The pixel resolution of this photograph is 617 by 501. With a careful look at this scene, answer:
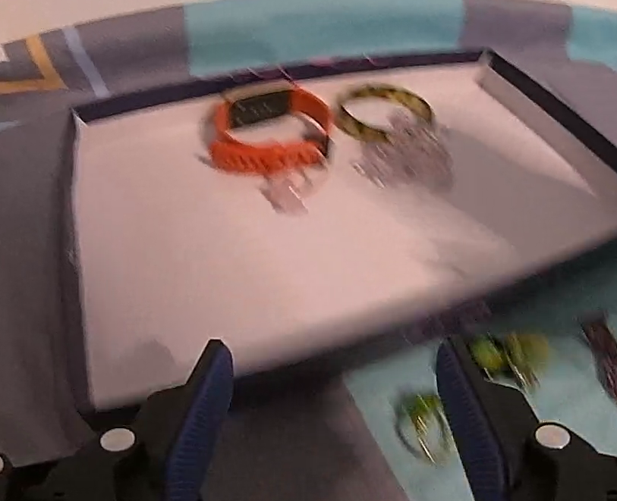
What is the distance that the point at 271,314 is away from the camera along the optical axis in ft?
0.60

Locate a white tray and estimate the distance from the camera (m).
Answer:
(177, 286), 0.190 m

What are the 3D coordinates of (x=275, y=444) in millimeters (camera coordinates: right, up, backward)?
(-12, -66, -150)

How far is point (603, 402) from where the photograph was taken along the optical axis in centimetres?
15.9

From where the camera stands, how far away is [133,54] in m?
0.31

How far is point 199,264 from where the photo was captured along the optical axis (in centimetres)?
19.9

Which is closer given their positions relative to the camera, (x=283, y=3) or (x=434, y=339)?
(x=434, y=339)

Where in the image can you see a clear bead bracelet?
(405, 164)

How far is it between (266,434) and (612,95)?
414 mm

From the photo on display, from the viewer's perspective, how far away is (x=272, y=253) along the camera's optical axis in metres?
0.21

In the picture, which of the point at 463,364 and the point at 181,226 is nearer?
the point at 463,364

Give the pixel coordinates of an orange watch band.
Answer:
[269,130]

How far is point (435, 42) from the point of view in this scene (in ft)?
1.28

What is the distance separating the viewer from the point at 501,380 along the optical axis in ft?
0.55

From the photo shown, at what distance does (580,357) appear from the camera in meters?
0.17

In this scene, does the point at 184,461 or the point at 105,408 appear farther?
the point at 105,408

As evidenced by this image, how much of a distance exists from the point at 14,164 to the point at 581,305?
321mm

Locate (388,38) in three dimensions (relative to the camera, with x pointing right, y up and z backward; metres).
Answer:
(0.069, 0.185, -0.373)

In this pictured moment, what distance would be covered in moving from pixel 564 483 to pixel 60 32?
36.9 centimetres

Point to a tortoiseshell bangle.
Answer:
[385,110]

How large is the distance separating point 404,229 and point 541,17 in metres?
0.37
